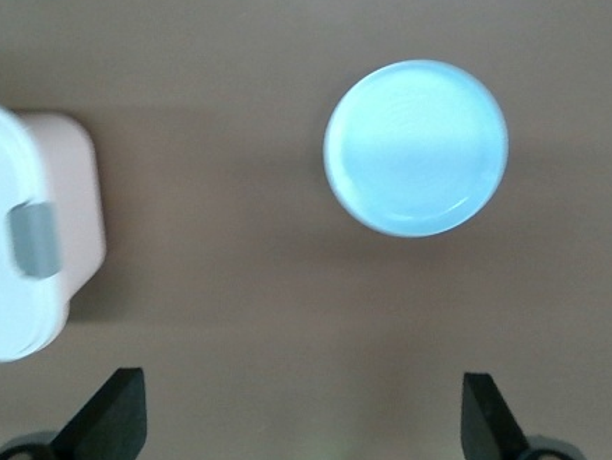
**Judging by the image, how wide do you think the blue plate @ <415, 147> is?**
Somewhere near 18.9 cm.

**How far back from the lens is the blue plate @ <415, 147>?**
Close to 57.2 cm.

